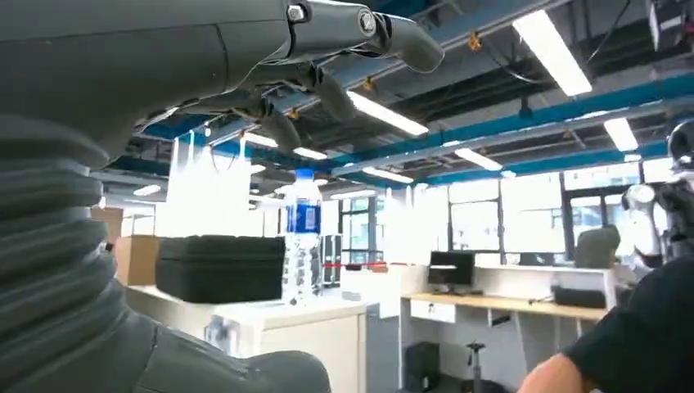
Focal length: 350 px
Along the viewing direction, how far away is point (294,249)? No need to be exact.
575 mm
